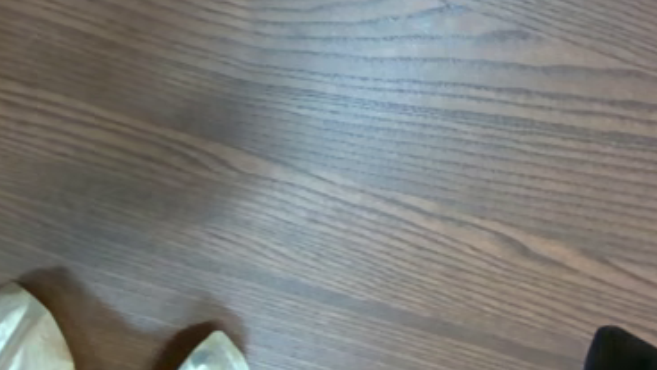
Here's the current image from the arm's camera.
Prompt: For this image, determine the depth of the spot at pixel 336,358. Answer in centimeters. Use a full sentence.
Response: In camera coordinates, the spot at pixel 336,358 has a depth of 38.9 cm.

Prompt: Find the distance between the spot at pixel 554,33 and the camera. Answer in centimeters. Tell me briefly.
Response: The depth of the spot at pixel 554,33 is 36.8 cm.

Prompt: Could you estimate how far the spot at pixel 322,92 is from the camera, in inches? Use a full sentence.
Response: The camera sees the spot at pixel 322,92 at a depth of 13.9 in.

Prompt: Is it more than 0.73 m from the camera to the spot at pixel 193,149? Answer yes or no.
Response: no

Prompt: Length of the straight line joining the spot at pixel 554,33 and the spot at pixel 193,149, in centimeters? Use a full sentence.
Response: The Euclidean distance from the spot at pixel 554,33 to the spot at pixel 193,149 measures 23.4 cm.

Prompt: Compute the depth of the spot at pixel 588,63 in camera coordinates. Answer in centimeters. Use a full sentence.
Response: The camera is separated from the spot at pixel 588,63 by 37.6 cm.

